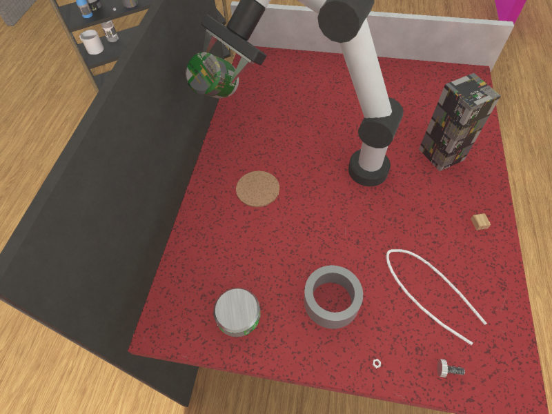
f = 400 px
camera range to the can near (237, 312): 73 cm
the jar near (210, 76) vs the bolt near (447, 368) farther: The jar
the coaster near (257, 188) camera range: 92 cm
closer to viewer pixel (18, 324) vs pixel (413, 86): Pixel (413, 86)
distance from camera to pixel (238, 16): 83 cm
viewer distance to pixel (350, 6): 60 cm
measured depth of pixel (196, 321): 76 cm
